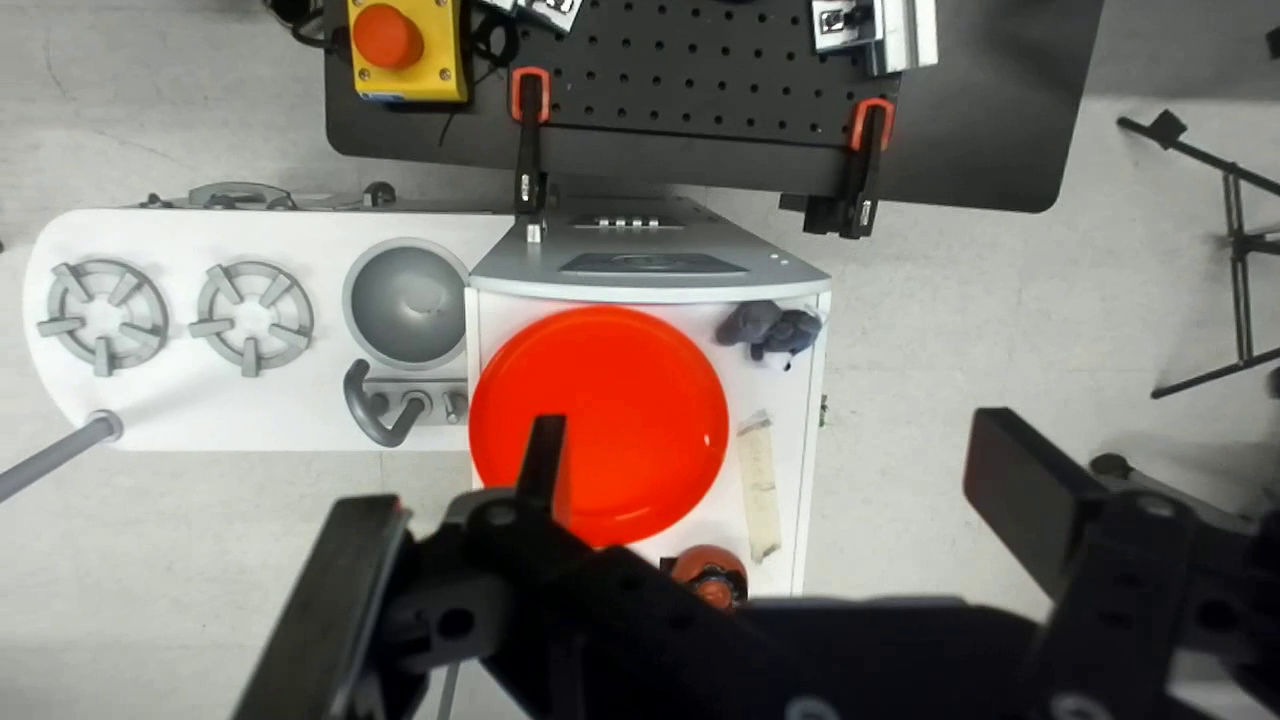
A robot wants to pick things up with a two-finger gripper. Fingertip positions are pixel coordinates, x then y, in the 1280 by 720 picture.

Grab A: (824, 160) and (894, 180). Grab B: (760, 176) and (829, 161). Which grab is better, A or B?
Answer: A

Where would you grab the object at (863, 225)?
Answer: [[833, 168], [885, 181]]

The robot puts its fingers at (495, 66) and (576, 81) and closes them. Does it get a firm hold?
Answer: No

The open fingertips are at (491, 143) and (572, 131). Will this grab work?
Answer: Yes

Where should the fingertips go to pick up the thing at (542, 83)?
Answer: [[508, 138], [553, 144]]

